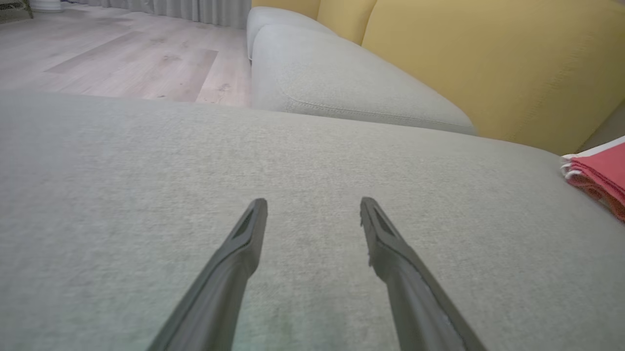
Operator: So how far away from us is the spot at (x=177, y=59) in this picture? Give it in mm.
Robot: The spot at (x=177, y=59) sits about 1575 millimeters away.
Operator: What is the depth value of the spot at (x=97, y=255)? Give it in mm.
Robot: The spot at (x=97, y=255) sits about 114 millimeters away.
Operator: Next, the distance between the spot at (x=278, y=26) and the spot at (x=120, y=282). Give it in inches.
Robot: approx 52.4 inches
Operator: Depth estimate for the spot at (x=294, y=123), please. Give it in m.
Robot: I'd say 0.285 meters.
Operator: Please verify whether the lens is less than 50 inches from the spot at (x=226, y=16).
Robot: no
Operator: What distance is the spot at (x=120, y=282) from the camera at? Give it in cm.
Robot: Somewhere near 10.7 centimeters.
